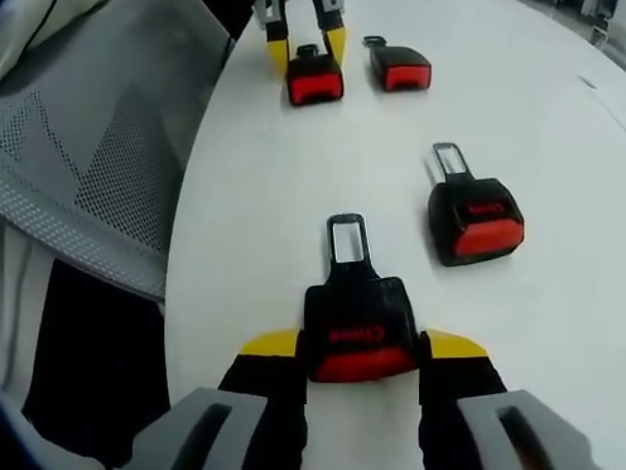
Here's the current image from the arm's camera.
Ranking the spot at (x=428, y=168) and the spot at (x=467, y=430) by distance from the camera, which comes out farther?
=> the spot at (x=428, y=168)
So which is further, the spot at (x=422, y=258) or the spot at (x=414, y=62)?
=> the spot at (x=414, y=62)
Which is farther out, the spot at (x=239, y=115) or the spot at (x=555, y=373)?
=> the spot at (x=239, y=115)
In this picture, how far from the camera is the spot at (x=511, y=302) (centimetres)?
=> 12.4 cm
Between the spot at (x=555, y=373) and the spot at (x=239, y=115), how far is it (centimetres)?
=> 33.9 cm
